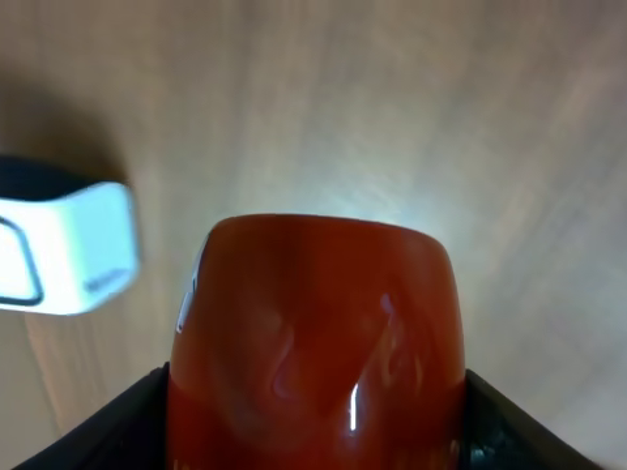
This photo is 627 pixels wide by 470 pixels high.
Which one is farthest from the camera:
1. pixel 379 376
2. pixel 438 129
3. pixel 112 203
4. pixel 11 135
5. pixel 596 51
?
pixel 11 135

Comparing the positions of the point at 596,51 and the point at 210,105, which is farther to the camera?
the point at 210,105

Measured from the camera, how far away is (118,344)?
0.395 metres

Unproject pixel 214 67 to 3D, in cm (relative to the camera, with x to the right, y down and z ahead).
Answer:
(-5.1, -8.7, 21.8)

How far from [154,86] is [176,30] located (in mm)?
36

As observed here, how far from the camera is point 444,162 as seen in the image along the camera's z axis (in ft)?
0.668

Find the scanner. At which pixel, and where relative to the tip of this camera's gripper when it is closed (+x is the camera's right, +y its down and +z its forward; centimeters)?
[17,248], offset (-17.6, -2.6, 15.6)

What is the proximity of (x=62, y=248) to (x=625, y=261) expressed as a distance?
0.997 ft

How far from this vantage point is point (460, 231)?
21.9 cm

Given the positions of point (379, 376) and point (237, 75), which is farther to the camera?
point (237, 75)

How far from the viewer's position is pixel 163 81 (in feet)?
0.765

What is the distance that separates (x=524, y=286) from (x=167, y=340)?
0.929ft

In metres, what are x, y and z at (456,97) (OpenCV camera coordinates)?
(0.063, -0.061, 0.187)

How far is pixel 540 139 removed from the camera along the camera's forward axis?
0.184 m

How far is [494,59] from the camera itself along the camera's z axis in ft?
0.571

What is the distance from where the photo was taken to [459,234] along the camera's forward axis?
8.68 inches

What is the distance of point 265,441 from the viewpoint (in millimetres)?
69

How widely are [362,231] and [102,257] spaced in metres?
0.255
